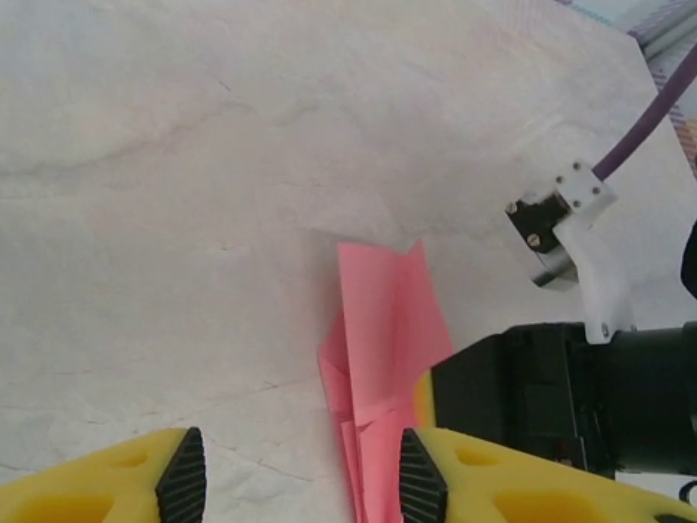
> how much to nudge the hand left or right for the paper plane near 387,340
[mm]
For the paper plane near 387,340: 54 mm right.
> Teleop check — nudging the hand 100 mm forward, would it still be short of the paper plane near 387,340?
Yes.
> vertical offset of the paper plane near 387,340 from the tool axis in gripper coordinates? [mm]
The gripper should go 137 mm down.
